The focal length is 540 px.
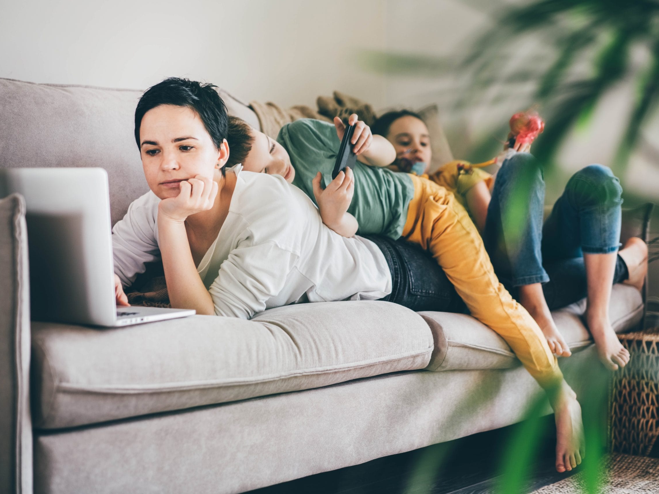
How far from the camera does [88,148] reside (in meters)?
1.32

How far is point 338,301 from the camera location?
124cm

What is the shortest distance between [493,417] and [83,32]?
167cm

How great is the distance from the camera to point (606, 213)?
1.35 m

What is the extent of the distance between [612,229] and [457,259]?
15.9 inches

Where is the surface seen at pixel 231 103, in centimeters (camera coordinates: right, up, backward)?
(-30, 43, -165)

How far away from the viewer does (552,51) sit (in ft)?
0.76

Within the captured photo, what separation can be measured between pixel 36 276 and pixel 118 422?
0.25m

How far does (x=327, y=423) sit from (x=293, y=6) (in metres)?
1.77

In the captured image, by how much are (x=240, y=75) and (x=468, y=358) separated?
5.03 feet

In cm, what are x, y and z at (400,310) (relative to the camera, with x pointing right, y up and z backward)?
(16, -14, -118)

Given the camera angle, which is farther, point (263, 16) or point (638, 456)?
point (263, 16)

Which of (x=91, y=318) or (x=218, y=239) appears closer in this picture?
(x=91, y=318)

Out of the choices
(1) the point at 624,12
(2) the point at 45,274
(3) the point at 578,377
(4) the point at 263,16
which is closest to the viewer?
(1) the point at 624,12

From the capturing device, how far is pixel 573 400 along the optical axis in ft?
4.16

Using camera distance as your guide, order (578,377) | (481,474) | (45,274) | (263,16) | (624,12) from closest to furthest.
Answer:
(624,12) → (578,377) → (45,274) → (481,474) → (263,16)

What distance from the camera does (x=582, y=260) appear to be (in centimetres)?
159

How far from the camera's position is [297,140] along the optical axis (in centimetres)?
143

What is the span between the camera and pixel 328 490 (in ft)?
3.98

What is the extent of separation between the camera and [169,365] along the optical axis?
815mm

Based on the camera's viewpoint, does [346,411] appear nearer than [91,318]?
No

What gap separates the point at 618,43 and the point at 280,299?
1.05 m

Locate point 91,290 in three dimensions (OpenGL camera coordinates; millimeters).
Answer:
(-338, -61, -774)
